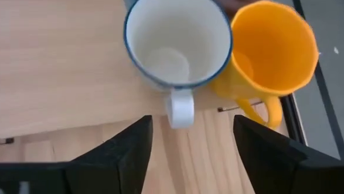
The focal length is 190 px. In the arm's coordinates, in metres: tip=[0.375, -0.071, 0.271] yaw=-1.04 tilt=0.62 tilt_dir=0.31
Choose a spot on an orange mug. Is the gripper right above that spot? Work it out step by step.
Orange mug: at (272, 47)
Where the gripper would land: (182, 126)
Error right in the image ≈ 0.109 m
Error up in the image ≈ 0.089 m
Image right, in the arm's axes = (cos(yaw), sin(yaw)) = (cos(-1.04), sin(-1.04)) = (0.506, -0.862)
Image up, in the arm's axes = (-sin(yaw), cos(yaw)) = (0.862, 0.506)
Move = error right × image right + error up × image up = 0.109 × (0.506, -0.862) + 0.089 × (0.862, 0.506) = (0.132, -0.049) m
New position = tip + move = (0.375, -0.071) + (0.132, -0.049) = (0.507, -0.120) m
Length of the move = √(0.132² + (-0.049)²) = 0.141 m
Lined up (within 0.02 m)? 0.141 ≥ 0.02, so no
